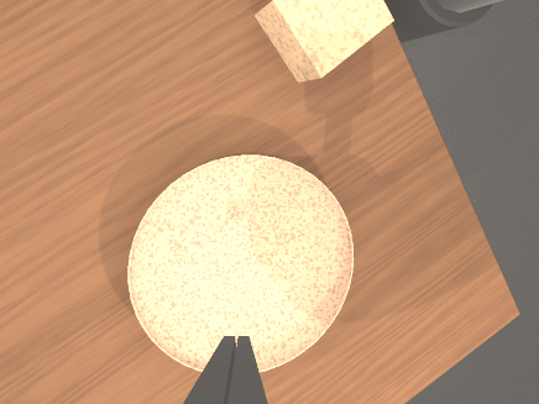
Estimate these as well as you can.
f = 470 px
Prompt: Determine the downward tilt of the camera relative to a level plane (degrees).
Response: 71 deg

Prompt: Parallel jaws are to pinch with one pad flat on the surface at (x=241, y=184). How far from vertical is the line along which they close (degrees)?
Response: 19 deg

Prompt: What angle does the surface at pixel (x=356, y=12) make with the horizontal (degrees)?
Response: 0 deg

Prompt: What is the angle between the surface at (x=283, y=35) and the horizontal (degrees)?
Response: 90 deg

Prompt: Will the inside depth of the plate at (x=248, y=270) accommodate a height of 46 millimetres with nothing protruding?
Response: nope

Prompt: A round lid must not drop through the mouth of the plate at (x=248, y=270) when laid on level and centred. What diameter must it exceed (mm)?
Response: 193 millimetres

